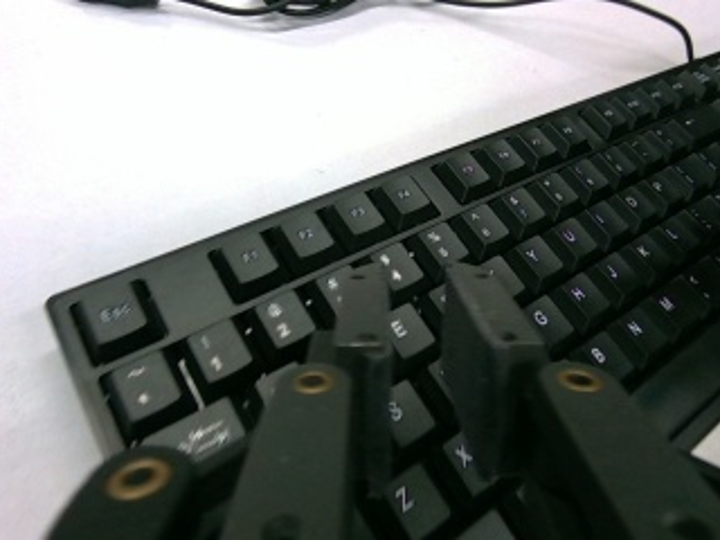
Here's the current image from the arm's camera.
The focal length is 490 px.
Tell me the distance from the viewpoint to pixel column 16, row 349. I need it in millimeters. Approximately 140 mm.
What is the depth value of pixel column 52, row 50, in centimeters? I'd say 20.6 cm.
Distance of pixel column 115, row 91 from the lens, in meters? The depth is 0.200 m.
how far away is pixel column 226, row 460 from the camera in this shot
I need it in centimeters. 6.6 cm or so.
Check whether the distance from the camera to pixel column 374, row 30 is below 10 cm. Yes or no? no
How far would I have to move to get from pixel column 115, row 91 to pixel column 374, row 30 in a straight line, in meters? About 0.131 m, straight-line.
